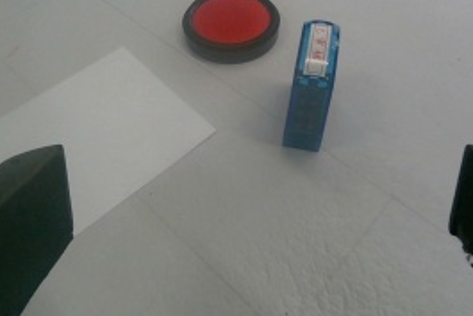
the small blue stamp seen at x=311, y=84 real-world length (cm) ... 7
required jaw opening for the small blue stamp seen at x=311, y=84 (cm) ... 2
